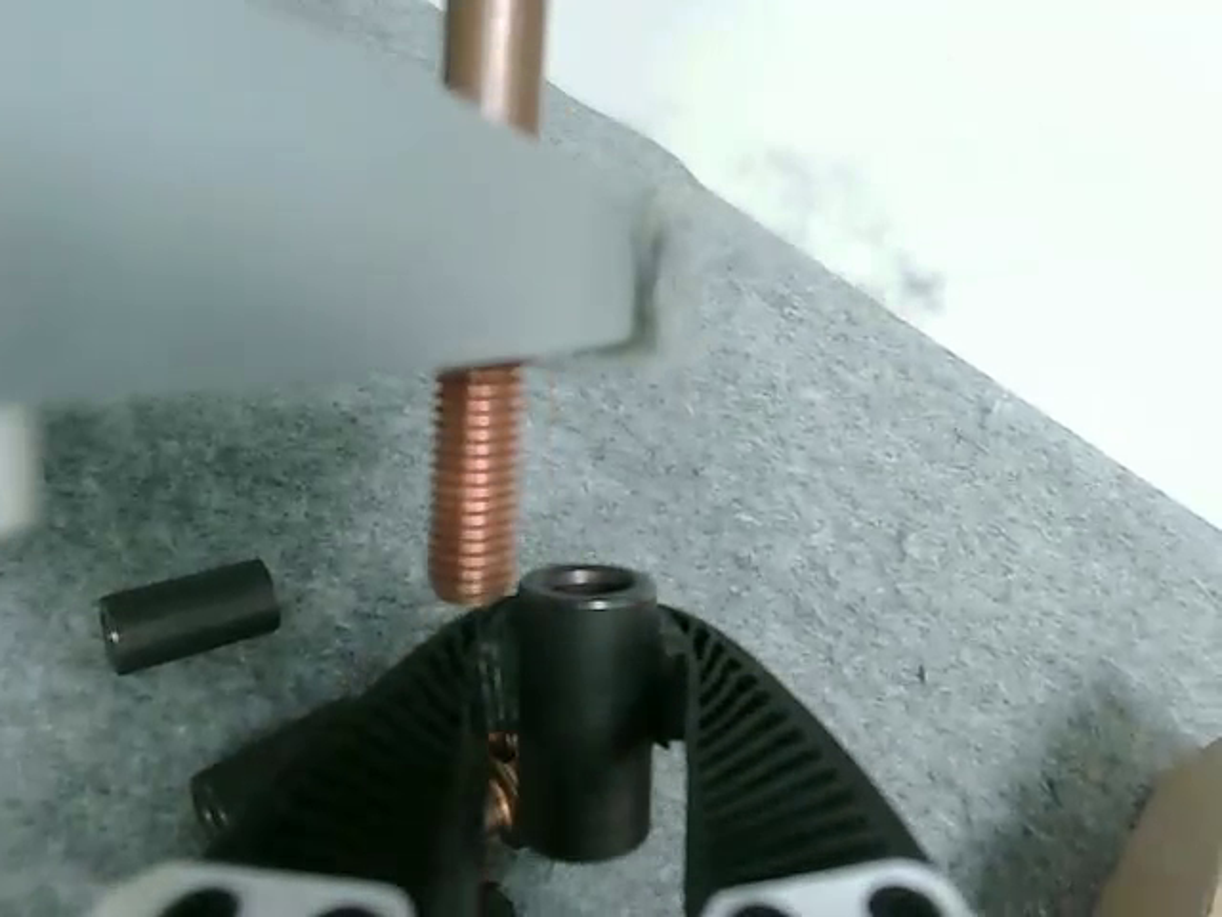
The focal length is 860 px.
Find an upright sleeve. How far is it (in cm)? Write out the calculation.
Pixel: (583, 698)
Endpoints: (593, 565), (601, 859)
Apparent span = √((601 - 593)² + (859 - 565)²) = 294 px
True span ≈ 3.8 cm
Distance = focal length · true span / apparent span = 860 · 3.8 / 294 = 11.1 cm
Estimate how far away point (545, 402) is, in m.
0.295
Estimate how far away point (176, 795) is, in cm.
17.1
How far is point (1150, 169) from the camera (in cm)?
35.8
